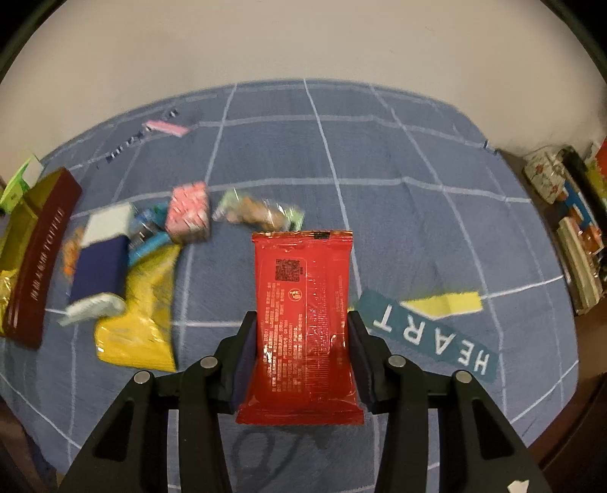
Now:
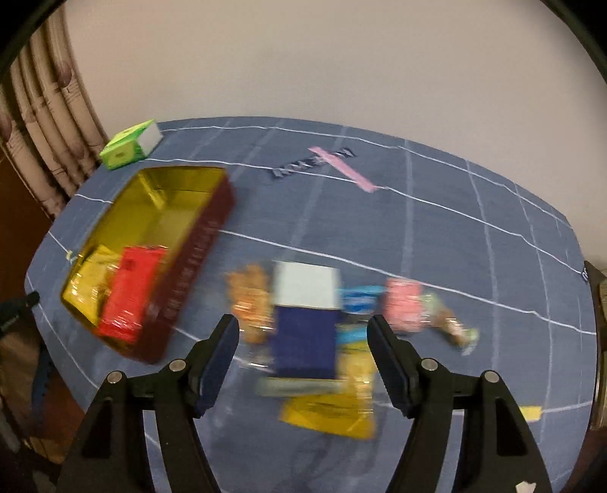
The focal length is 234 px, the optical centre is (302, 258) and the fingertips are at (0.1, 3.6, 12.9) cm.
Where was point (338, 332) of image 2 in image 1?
[129, 255]
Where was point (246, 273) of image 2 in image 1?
[74, 237]
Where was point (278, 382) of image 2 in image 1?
[71, 308]
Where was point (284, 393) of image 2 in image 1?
[75, 318]
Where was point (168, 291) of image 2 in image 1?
[31, 276]
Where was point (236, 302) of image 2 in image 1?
[66, 263]
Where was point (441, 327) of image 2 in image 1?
[244, 217]
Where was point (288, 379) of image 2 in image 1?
[76, 303]
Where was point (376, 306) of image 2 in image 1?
[162, 219]
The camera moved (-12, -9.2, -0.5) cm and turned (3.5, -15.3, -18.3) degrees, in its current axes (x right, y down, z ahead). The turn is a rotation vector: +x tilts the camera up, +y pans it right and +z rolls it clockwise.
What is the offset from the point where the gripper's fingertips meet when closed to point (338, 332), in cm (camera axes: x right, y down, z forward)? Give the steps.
In image 1: (129, 255)
Lens distortion: too large to triangulate
Depth by eye ≈ 17.6 cm
Right of the camera ≈ 2.8 cm
Down from the camera ≈ 5.8 cm
Offset = (right, down, depth) - fingertips = (2.8, 5.8, 17.6) - (0.1, 3.6, 12.9) = (2.7, 2.2, 4.7) cm
Would closing now pinch that exact spot? no
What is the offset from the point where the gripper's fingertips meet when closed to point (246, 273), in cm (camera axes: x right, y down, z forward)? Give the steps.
In image 1: (74, 237)
Lens distortion: too large to triangulate
Depth by eye ≈ 22.4 cm
Right of the camera ≈ -5.5 cm
Down from the camera ≈ 1.5 cm
Offset = (right, down, depth) - fingertips = (-5.5, 1.5, 22.4) - (0.1, 3.6, 12.9) = (-5.6, -2.1, 9.5) cm
Would closing now pinch that exact spot? no
